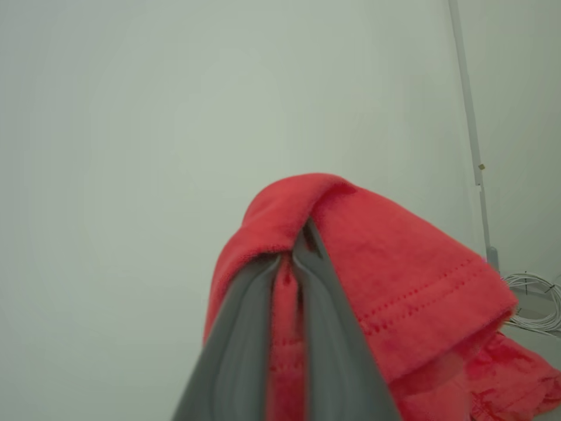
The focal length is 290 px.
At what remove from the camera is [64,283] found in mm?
364

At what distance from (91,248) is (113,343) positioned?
0.142m

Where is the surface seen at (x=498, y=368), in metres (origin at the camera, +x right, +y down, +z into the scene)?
(0.261, 0.190, 0.336)

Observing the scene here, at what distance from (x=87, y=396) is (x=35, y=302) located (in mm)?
154

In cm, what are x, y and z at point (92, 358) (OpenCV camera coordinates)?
(-26.2, 20.6, 38.5)

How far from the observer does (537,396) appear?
306 mm

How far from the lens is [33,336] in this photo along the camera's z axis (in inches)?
13.27

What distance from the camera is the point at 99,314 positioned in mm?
392

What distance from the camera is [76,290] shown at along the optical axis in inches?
14.73

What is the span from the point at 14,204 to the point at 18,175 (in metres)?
0.037

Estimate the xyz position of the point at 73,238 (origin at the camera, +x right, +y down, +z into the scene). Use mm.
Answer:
(-278, 37, 372)

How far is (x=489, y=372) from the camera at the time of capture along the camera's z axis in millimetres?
337

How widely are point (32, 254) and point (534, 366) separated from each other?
617 mm

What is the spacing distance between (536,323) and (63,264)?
0.679 meters

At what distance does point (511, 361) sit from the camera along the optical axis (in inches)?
13.28

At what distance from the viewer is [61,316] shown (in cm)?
36.1

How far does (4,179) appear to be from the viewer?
0.318 metres

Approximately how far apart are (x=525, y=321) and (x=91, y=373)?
639mm
